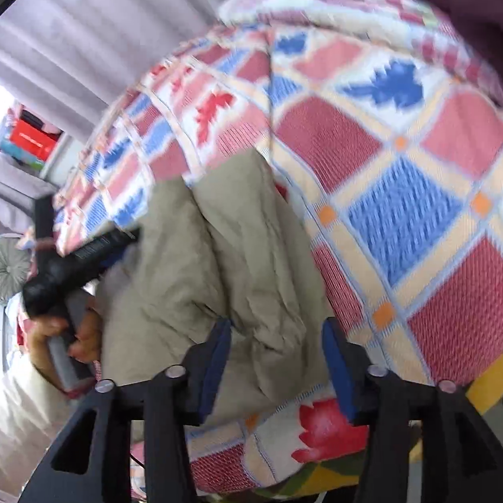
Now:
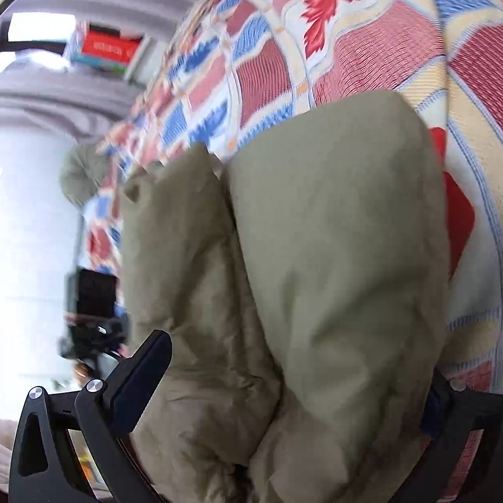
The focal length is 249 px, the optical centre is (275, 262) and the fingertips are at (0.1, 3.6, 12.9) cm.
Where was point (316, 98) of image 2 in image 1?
[206, 172]
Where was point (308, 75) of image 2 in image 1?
[200, 160]
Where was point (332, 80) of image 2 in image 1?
[215, 160]
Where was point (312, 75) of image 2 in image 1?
[202, 159]
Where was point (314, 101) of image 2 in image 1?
[206, 172]
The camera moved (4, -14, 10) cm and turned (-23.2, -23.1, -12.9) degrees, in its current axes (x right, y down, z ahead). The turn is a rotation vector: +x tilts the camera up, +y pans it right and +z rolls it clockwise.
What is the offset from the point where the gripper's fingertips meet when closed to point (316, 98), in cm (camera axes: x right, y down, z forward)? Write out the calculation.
Match in image 1: (206, 172)
Lens distortion: too large to triangulate
Depth ≈ 20.2 cm
Right of the camera ≈ 4.0 cm
Down from the camera ≈ -16.0 cm
Offset = (right, down, depth) − fingertips = (4.0, -16.0, 20.2) − (0.1, 3.6, 12.9) = (3.9, -19.6, 7.3) cm
If I closed now, would that point be between the fingertips? no
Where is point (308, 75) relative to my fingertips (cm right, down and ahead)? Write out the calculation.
Match in image 1: (200, 160)
Lens distortion: too large to triangulate
Depth ≈ 21.6 cm
Right of the camera ≈ 3.7 cm
Down from the camera ≈ -20.8 cm
Offset = (right, down, depth) − fingertips = (3.7, -20.8, 21.6) − (0.1, 3.6, 12.9) = (3.6, -24.4, 8.7) cm
If I closed now, would that point be between the fingertips? no
